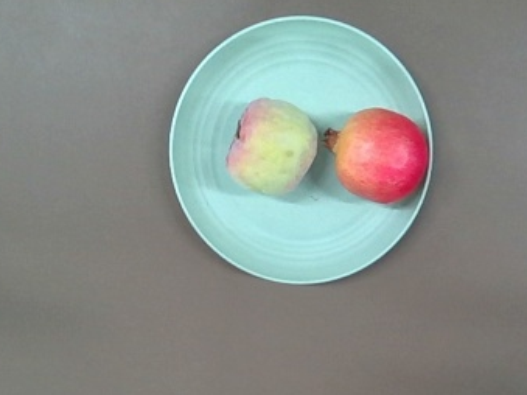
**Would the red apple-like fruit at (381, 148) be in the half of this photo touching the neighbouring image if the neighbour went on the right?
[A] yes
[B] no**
A

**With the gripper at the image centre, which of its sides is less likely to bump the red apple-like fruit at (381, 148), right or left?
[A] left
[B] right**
A

